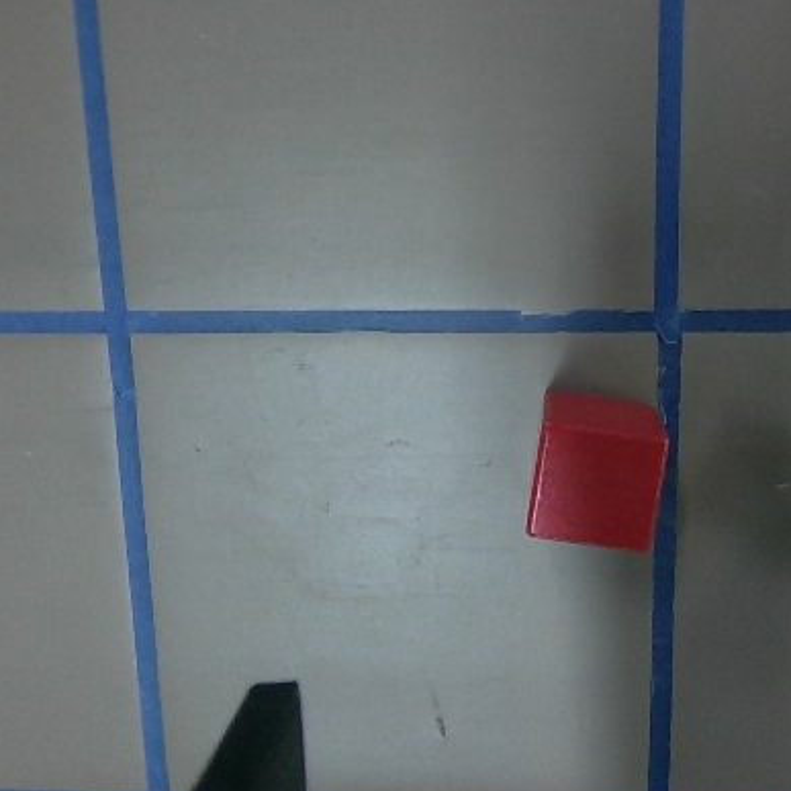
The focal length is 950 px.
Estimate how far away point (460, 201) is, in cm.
39.1
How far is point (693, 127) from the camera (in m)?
0.38
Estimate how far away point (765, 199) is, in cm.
38.7
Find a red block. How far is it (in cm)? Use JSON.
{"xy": [601, 454], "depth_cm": 36.4}
